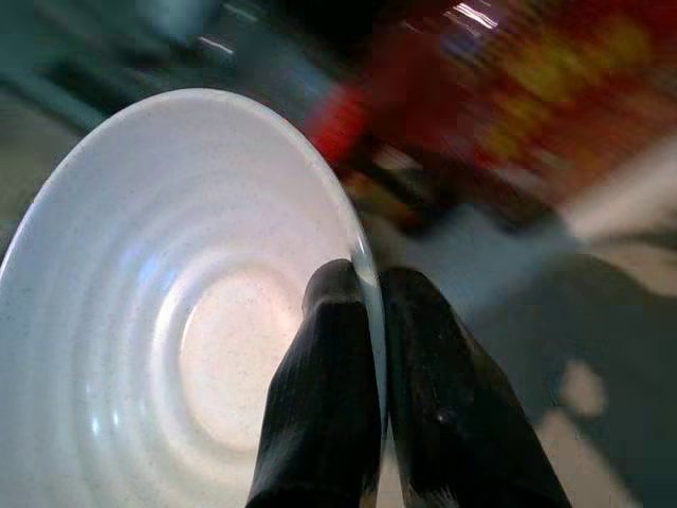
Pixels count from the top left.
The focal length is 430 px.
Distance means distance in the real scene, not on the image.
Can you estimate how far point [61, 394] is from point [36, 340]?
=> 2.3 cm
Tell me the distance between the camera and the white bowl at pixel [180, 339].
=> 16.1 cm
How much distance lies between point [257, 280] and the white bowl at pixel [180, 339], point to point?
=> 4.1 cm
Could you estimate how far point [209, 303] is from the camera?
=> 15.9 cm
Could you estimate how far point [36, 340] is from the camera?
=> 16.3 cm
